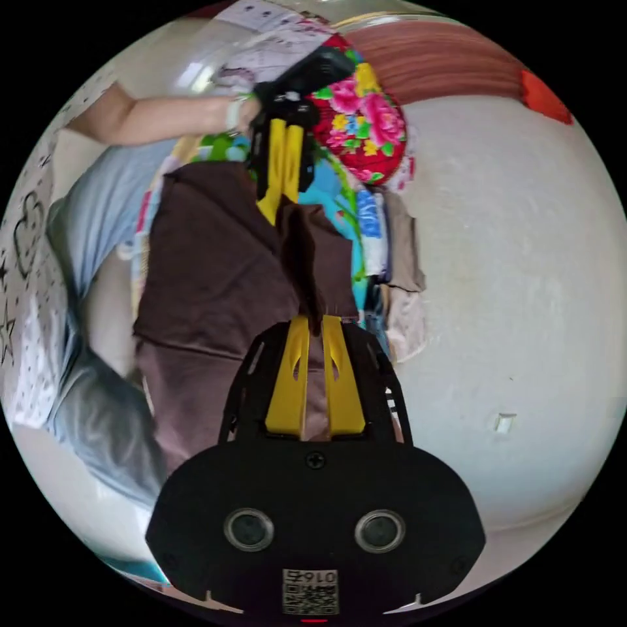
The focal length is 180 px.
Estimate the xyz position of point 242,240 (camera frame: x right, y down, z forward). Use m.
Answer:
(-0.169, -0.181, 0.380)

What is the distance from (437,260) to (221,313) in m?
1.26

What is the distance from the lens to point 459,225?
2.931 feet

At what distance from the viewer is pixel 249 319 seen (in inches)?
15.49

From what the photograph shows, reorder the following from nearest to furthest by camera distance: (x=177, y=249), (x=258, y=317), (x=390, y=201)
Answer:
(x=177, y=249) → (x=258, y=317) → (x=390, y=201)

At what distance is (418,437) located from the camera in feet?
3.64

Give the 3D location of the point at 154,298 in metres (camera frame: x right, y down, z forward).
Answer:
(-0.288, -0.039, 0.252)

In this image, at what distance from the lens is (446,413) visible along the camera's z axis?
99.4 cm

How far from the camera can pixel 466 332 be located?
937mm

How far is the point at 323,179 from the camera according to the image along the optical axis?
658 millimetres

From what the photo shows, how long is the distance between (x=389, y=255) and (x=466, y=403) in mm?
1074

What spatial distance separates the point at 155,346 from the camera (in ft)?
0.83

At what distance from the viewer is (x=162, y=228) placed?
255 millimetres

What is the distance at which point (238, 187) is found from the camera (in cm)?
36.3

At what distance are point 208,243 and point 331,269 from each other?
42.5 cm

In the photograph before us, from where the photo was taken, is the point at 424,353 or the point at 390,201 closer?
the point at 390,201

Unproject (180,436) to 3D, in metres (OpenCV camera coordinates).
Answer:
(-0.272, 0.232, 0.265)

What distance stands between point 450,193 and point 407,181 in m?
0.31

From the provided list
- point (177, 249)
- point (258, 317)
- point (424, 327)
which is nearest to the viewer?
point (177, 249)

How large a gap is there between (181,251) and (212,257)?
0.07 m

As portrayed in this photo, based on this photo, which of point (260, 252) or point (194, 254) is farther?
point (260, 252)

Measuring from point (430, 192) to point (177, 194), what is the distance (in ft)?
4.74

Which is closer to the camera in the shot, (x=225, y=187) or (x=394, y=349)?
(x=225, y=187)
